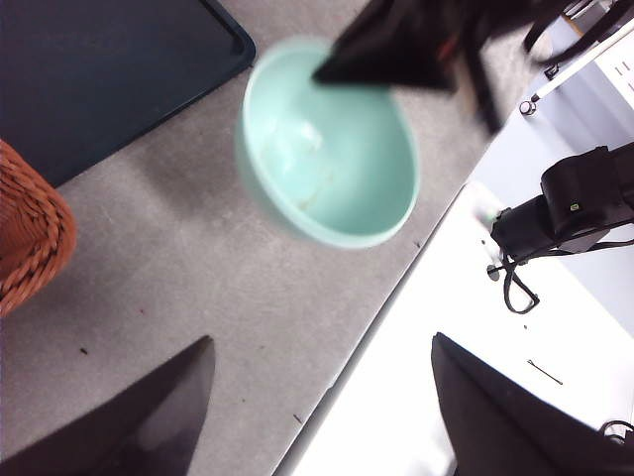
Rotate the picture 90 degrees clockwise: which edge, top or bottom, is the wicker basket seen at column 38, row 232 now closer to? top
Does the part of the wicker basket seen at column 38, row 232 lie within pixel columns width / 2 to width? no
